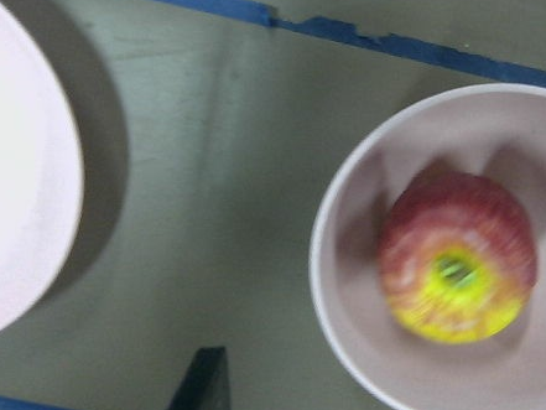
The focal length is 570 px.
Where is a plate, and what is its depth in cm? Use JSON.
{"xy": [20, 177], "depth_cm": 28.2}
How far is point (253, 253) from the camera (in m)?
0.30
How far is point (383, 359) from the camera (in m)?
0.26
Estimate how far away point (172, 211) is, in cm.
29.4
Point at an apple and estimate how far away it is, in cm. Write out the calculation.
Pixel: (457, 248)
Endpoints: (440, 175), (473, 341)
Size in the image = √((473 − 440)² + (341 − 175)²) = 169 px
True size ≈ 7.5 cm
Distance from the camera = focal length × true size / size in the image = 570 × 7.5 / 169 = 25.3 cm
